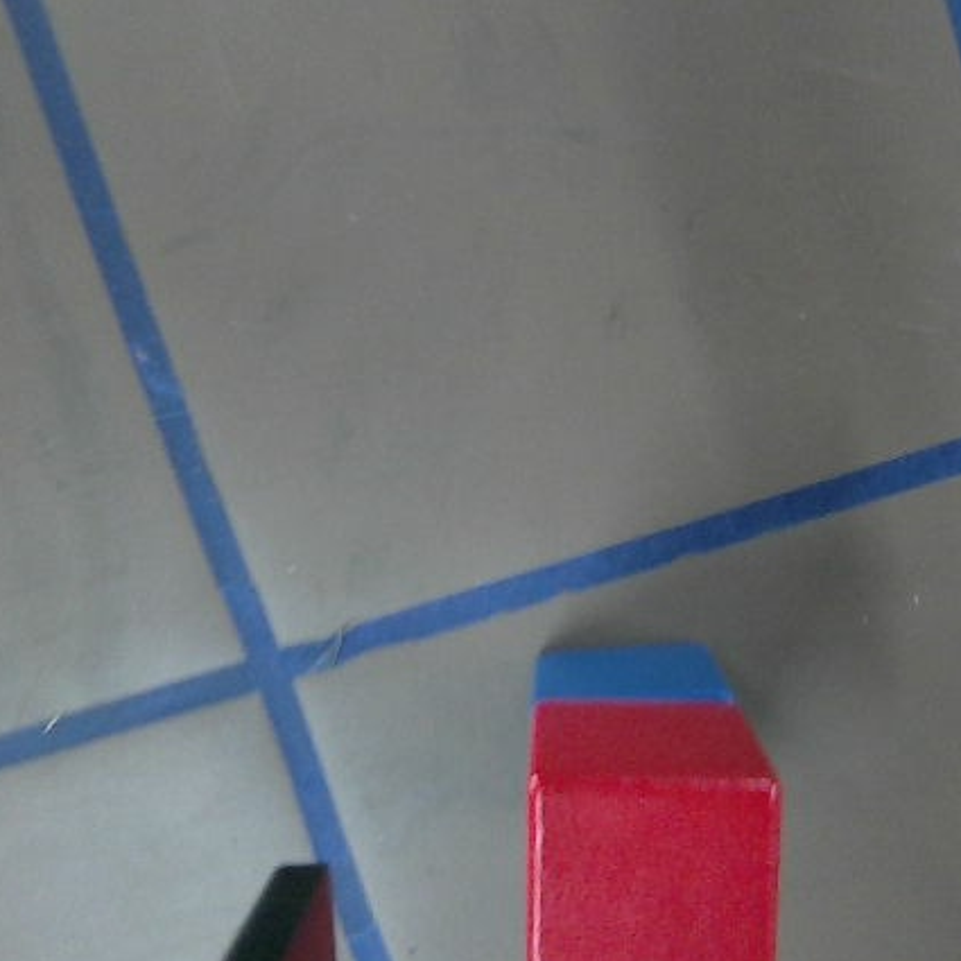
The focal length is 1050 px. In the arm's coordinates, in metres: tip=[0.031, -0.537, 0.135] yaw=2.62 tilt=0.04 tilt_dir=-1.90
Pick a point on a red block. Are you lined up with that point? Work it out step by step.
Red block: pixel (650, 794)
Spot straight below the gripper: (634, 800)
Offset right in the picture ≈ 0.004 m
Offset up in the picture ≈ 0.001 m
Picture right, in the arm's axes = (cos(yaw), sin(yaw)) = (cos(2.62), sin(2.62)) = (-0.867, 0.498)
Picture up, in the arm's axes = (-sin(yaw), cos(yaw)) = (-0.498, -0.867)
Move = offset right · picture right + offset up · picture up = 0.004 · (-0.867, 0.498) + 0.001 · (-0.498, -0.867) = (-0.004, 0.001) m
New position = tip + move = (0.031, -0.537) + (-0.004, 0.001) = (0.027, -0.536) m
Length of the move = √((-0.004)² + 0.001²) = 0.004 m
Lined up (within 0.02 m)? 0.004 < 0.02, so yes
